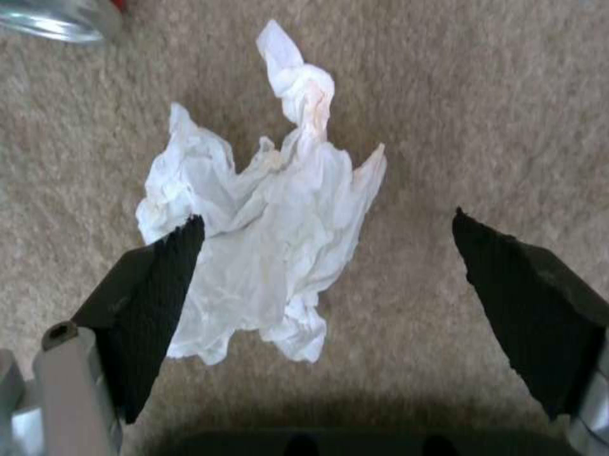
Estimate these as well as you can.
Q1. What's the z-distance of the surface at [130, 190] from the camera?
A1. Estimated at 14.2 centimetres.

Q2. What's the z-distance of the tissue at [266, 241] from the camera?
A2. Estimated at 12.0 centimetres.

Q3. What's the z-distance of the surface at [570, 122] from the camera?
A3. Estimated at 10.1 centimetres.

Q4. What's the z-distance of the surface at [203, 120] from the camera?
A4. Estimated at 12.2 centimetres.

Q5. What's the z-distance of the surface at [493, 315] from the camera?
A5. Estimated at 9.9 centimetres.

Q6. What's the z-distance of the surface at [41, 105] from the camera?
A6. Estimated at 13.1 centimetres.

